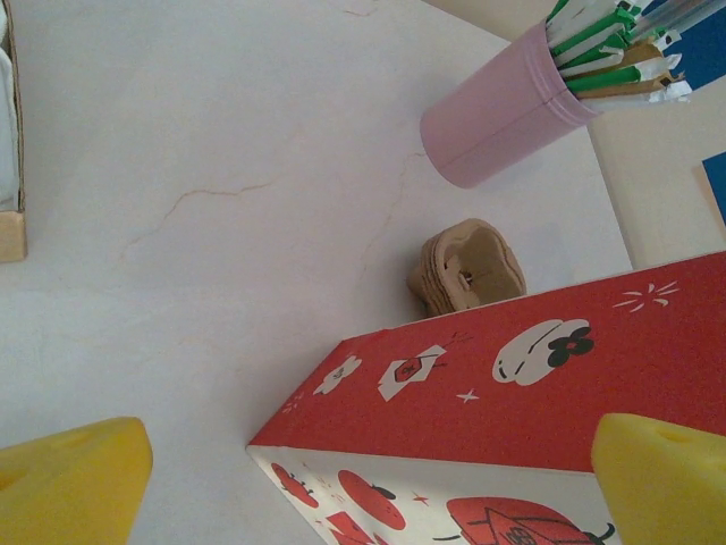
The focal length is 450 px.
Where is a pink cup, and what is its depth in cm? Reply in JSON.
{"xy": [515, 107], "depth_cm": 40.5}
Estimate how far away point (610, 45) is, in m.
0.334
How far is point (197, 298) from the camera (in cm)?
30.1
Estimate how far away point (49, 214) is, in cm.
26.3
